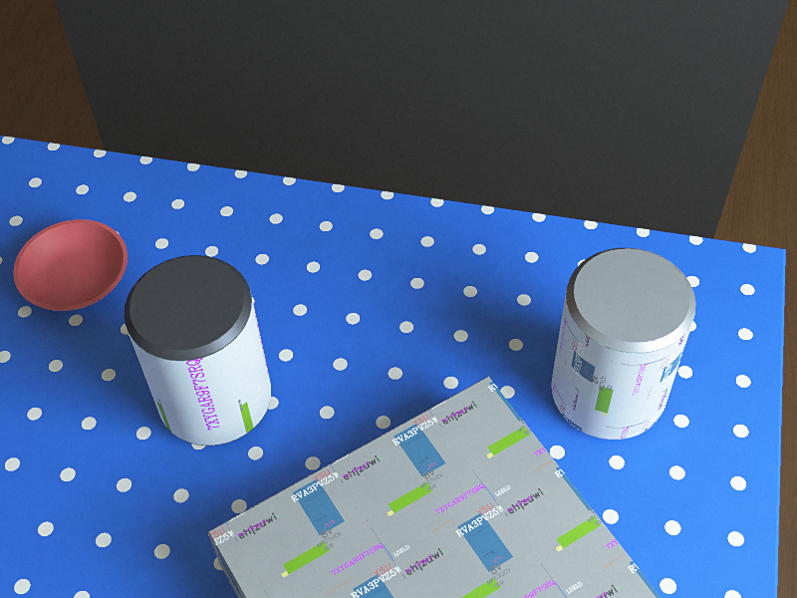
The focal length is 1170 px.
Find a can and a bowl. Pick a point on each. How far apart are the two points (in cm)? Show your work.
Can: at (621, 341), depth ≈ 65.5 cm
Bowl: at (70, 265), depth ≈ 82.7 cm
Difference in the image plane ≈ 35.9 cm
Depth difference = 82.7 − 65.5 = 17.2 cm
Total distance = √(difference in the image plane² + depth difference²) = √(35.9² + 17.2²) = 39.8 cm
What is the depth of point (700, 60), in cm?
113.2
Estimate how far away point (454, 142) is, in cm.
129.8
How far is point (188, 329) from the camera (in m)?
0.666
